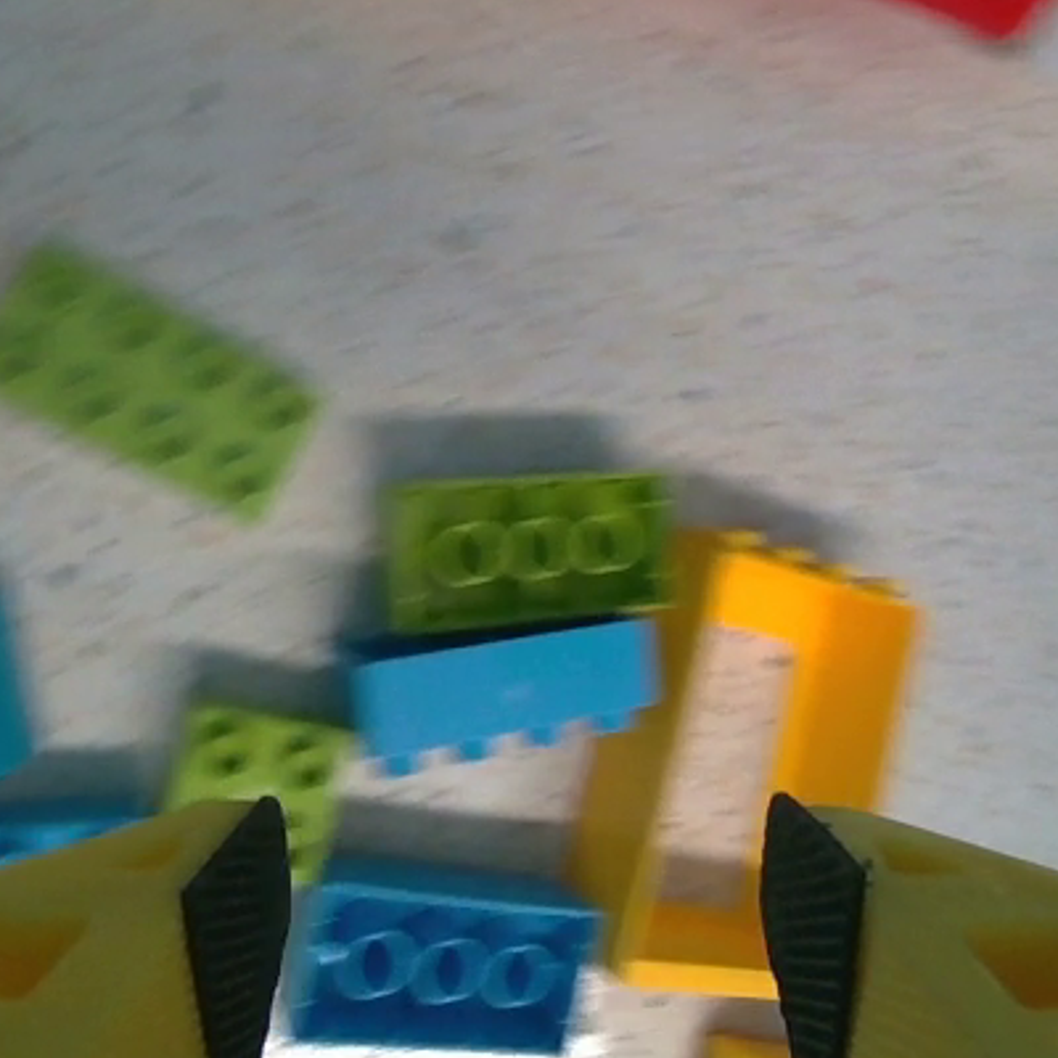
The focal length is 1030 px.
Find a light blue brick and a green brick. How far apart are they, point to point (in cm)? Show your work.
Light blue brick: pixel (503, 691), depth ≈ 20.9 cm
Green brick: pixel (527, 546), depth ≈ 22.5 cm
Gap in the image plane ≈ 2.9 cm
Depth gap = 22.5 - 20.9 = 1.6 cm
Straight-line distance = sqrt(gap in the image plane^2 + depth gap^2) = sqrt(2.9^2 + 1.6^2) = 3.3 cm
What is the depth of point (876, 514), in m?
0.288
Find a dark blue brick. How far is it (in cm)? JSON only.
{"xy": [443, 961], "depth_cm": 21.4}
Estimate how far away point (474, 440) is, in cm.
24.1
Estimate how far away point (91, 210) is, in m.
0.210
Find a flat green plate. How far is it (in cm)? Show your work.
Location: (144, 374)
Edges: (106, 451), (184, 310)
Apparent span = sqrt((184 - 106)^2 + (451 - 310)^2) = 161 px
Physical span ≈ 3.2 cm
Depth = focal length * physical span / apparent span = 1030 * 3.2 / 161 = 20.5 cm
